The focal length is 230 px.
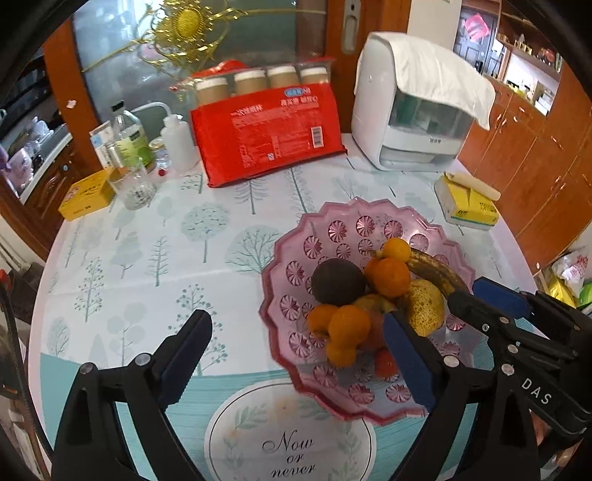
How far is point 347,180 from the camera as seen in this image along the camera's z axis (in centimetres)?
42.5

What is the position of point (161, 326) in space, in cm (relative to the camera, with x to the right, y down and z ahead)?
(-18.5, 10.5, 26.5)

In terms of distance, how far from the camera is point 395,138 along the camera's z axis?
0.358 m

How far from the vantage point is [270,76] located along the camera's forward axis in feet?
1.062

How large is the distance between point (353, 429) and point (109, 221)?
56.8 cm

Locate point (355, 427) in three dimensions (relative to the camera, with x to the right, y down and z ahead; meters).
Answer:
(0.073, 0.210, 0.203)

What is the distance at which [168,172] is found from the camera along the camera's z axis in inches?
17.57

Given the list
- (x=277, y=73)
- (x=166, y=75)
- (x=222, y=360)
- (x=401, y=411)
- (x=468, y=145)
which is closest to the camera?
(x=401, y=411)

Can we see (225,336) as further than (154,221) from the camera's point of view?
No

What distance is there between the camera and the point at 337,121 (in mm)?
409

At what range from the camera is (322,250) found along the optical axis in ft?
0.967

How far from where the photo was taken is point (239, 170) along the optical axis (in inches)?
14.99

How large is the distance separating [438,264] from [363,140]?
0.322m

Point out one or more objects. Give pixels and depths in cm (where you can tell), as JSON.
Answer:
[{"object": "cloth", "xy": [441, 75]}, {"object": "yellow box", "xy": [87, 198]}, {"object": "dark avocado", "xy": [338, 281], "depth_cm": 24.1}, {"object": "glass", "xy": [135, 188]}, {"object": "pink plastic fruit bowl", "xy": [370, 222], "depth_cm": 30.8}, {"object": "browned banana", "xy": [437, 270], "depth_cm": 24.5}]

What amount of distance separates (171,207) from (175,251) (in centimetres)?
10.7

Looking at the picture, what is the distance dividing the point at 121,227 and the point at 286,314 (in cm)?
38.1

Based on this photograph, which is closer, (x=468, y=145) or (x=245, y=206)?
(x=245, y=206)

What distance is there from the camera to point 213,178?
382 millimetres
